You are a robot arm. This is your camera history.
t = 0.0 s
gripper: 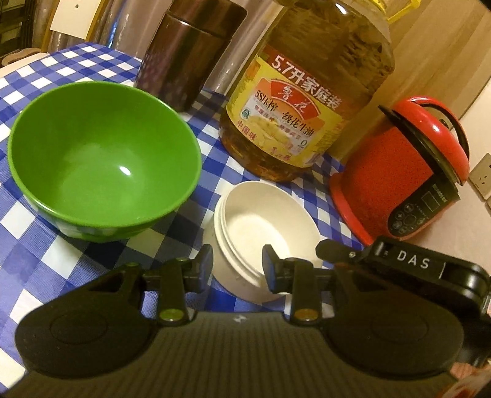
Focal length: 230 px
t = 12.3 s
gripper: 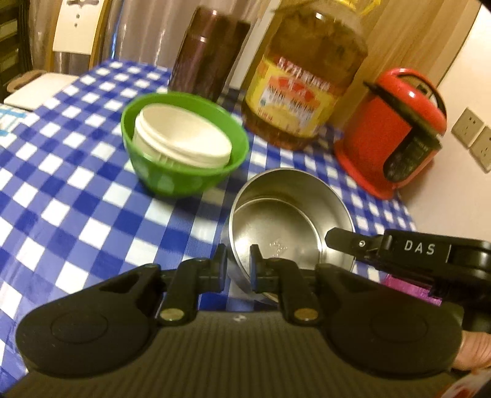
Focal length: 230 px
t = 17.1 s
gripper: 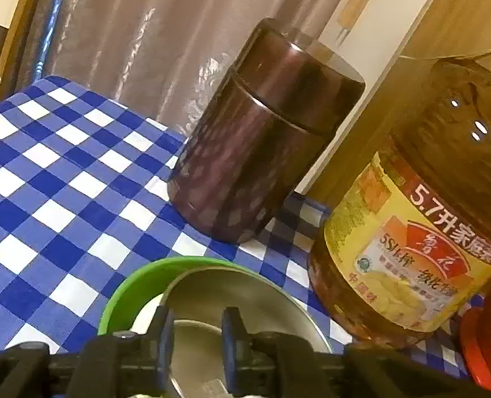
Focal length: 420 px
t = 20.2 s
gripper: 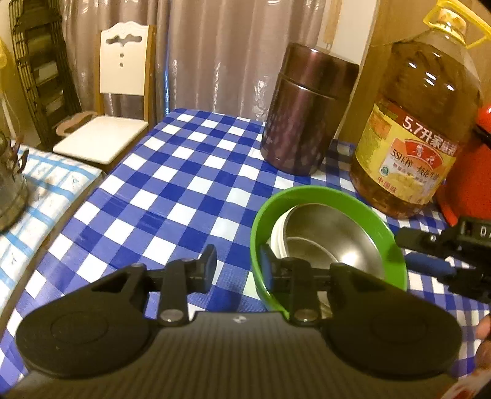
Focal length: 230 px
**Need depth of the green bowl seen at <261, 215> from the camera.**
17.5 centimeters

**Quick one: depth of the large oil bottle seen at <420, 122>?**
21.5 centimeters

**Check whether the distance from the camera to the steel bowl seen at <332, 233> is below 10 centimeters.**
no

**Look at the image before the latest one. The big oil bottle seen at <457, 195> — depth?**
30.5 centimeters

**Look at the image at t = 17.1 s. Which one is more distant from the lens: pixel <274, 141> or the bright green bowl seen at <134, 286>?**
pixel <274, 141>

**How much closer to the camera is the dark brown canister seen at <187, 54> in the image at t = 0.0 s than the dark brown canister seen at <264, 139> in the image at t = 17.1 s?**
9.0 centimeters

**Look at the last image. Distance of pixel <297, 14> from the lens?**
88.9 centimeters

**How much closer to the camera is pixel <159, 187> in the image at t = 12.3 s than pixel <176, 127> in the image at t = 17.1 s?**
120.6 centimeters

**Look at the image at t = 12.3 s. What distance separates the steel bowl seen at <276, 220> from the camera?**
21.3 centimeters

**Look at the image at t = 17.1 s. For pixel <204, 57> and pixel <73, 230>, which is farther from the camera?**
pixel <204, 57>

